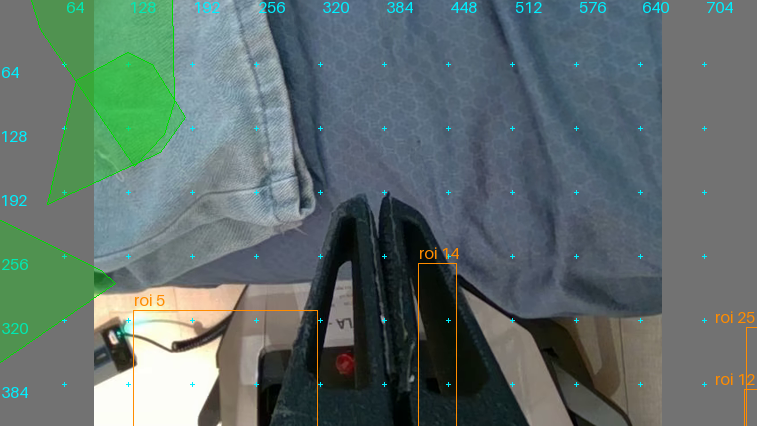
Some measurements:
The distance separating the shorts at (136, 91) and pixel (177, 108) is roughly 2.6 cm.
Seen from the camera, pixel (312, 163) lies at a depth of 31.6 cm.
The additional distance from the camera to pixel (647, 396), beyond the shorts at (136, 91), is 52.1 cm.
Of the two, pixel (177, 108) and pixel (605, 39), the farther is pixel (177, 108).
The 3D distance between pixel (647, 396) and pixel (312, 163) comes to 70.1 cm.
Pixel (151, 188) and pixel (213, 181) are 3.8 cm apart.
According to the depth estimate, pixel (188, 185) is 30.2 cm from the camera.
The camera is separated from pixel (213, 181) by 30.1 cm.
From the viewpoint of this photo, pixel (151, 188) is 30.7 cm away.
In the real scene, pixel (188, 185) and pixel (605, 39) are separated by 21.2 cm, point to point.
